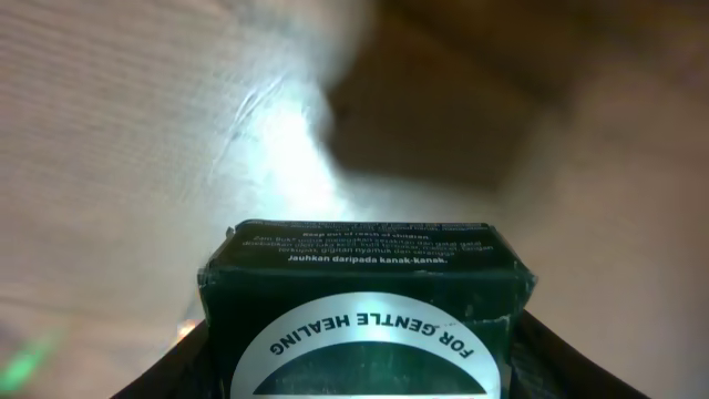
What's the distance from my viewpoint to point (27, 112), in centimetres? 12.8cm
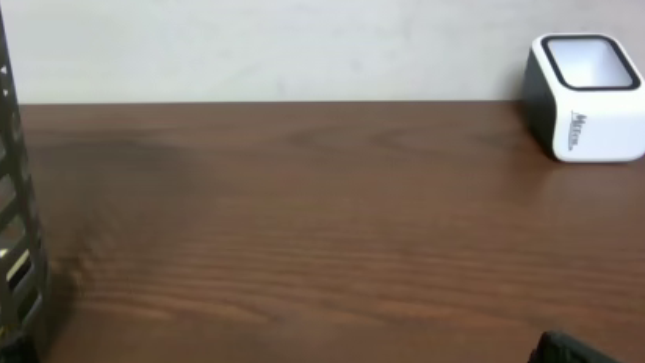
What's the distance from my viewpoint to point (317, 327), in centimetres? 31.1cm
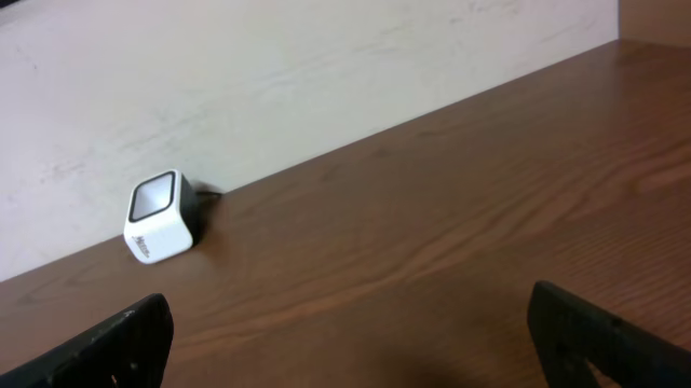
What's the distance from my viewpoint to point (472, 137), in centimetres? 48.8cm
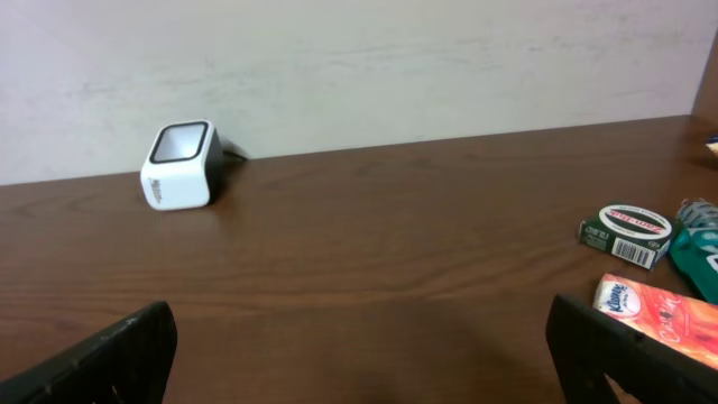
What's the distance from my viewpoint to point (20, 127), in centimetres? 57.3cm
